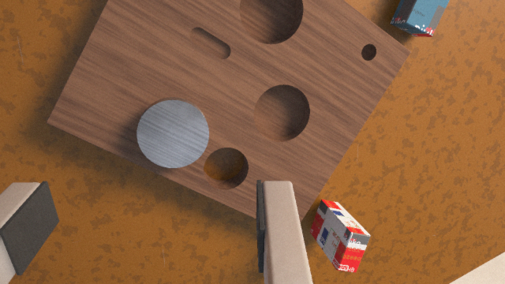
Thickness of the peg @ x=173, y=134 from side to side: 5 cm
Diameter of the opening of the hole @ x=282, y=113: 5 cm
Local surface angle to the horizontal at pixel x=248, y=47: 0 degrees
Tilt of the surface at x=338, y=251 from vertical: 1 degree
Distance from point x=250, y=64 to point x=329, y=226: 15 cm
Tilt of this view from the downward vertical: 21 degrees
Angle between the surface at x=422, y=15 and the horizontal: 0 degrees
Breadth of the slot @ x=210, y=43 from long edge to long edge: 1 cm
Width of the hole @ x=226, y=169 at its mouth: 4 cm
